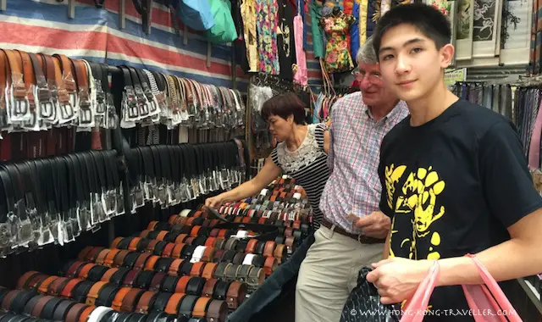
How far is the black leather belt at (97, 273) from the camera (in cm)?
172.9
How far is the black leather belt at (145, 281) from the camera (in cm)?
169.0
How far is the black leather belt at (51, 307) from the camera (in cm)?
139.2
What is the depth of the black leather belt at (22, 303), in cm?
141.9
